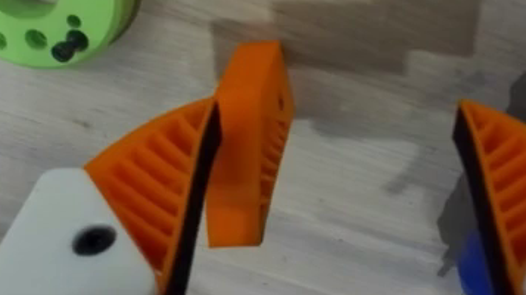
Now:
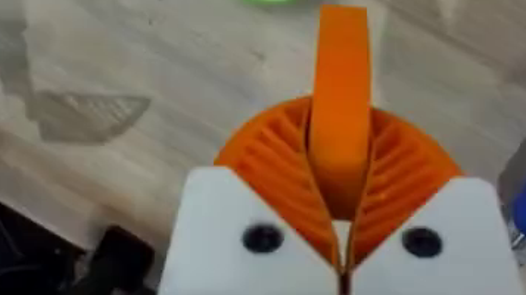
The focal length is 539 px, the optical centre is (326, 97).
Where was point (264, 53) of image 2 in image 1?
[88, 120]
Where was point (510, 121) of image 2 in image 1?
[438, 155]
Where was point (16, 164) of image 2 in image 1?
out of view
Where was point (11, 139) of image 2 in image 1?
out of view
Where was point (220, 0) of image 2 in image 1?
[1, 62]
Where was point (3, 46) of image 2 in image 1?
out of view
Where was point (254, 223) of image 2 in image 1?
on the gripper
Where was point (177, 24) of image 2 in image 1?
out of view
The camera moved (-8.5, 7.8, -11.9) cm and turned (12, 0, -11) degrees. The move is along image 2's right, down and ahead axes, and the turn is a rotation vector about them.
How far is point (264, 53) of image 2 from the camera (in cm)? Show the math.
Same point in image 1: (88, 120)
Lens distortion: small
Corrected for the turn = (88, 120) rotated by (-12, 0, 11) degrees = (72, 187)
Parallax in x = 72 - 264 = -192 px
Pixels from centre = 72 - 326 = -254 px
Depth = (focal length · move right - pixels from centre · move ahead) / parallax = (539 · (-8.5) - (-254) · (-11.9)) / (-192) = (-4581.5 - 3022.6) / (-192) = -7604.1 / (-192) = 39.6 cm
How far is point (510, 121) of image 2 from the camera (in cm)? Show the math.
Same point in image 1: (438, 155)
Lens distortion: small
Corrected for the turn = (438, 155) rotated by (-12, 0, 11) degrees = (419, 295)
Parallax in y = 295 - 121 = 174 px
Pixels from centre = 295 - 97 = 198 px
Depth = (focal length · move down - pixels from centre · move ahead) / parallax = (539 · 7.8 - 198 · (-11.9)) / 174 = (4204.2 - (-2356.2)) / 174 = 6560.4 / 174 = 37.7 cm
